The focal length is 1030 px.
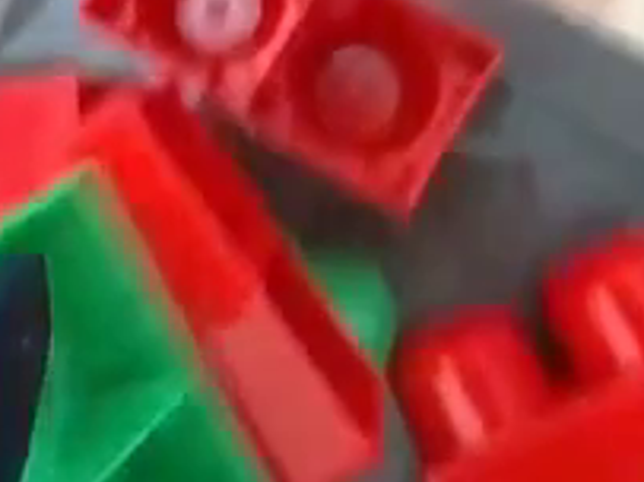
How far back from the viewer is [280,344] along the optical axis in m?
0.150

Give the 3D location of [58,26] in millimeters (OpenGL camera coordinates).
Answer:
(-54, 44, -206)

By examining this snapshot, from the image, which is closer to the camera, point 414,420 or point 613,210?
point 414,420

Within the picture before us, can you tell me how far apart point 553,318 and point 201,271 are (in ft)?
0.235

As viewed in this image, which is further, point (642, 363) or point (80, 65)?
point (80, 65)

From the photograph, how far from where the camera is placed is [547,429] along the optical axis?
7.13 inches

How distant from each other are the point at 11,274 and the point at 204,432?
51mm

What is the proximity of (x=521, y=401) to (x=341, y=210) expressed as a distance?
0.178 ft

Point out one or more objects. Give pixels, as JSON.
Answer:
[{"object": "green block", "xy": [115, 464]}]

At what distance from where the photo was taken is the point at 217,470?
0.466 feet

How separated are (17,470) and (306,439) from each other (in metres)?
0.060

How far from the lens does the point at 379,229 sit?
0.213m

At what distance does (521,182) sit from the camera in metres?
0.214

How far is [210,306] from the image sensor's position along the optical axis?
14.8 centimetres

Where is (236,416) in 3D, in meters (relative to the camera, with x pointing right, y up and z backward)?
(-0.012, -0.025, -0.149)

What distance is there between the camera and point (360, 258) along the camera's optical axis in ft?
0.700

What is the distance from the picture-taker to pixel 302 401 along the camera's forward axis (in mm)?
151

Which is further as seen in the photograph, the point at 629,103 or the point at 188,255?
the point at 629,103
